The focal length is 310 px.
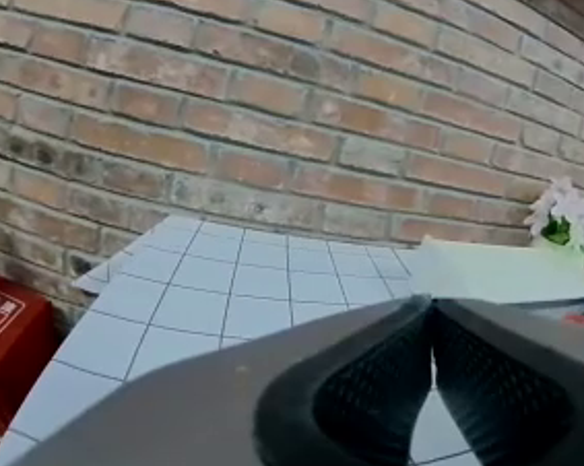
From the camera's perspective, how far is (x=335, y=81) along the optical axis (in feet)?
1.48

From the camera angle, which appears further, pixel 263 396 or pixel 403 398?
pixel 403 398

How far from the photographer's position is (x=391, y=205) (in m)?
0.53

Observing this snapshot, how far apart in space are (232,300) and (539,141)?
2.061ft

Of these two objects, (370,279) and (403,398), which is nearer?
(403,398)

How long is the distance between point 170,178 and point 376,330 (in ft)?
1.60

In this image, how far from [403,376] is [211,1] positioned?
0.52 metres

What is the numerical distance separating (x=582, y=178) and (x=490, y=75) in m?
0.39

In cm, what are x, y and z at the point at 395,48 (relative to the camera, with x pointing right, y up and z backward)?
(15.0, 29.6, -42.6)

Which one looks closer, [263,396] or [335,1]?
[263,396]

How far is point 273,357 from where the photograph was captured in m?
0.09

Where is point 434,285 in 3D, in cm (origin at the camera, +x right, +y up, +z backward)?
(16.9, -7.2, -36.7)

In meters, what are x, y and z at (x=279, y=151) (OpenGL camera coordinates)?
(-0.023, 0.125, -0.496)

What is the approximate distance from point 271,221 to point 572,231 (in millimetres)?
525

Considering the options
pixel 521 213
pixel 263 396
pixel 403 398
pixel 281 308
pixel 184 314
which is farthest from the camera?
pixel 521 213

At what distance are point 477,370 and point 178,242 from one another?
17.01 inches

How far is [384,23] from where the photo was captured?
0.41 meters

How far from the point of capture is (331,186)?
0.52 m

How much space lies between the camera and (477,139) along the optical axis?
0.48 metres

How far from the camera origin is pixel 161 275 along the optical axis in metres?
0.39

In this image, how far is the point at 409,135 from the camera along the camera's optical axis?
0.48 m

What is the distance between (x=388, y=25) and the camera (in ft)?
1.35

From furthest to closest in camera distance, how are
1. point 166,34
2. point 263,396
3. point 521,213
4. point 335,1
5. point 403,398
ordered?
point 521,213 → point 166,34 → point 335,1 → point 403,398 → point 263,396
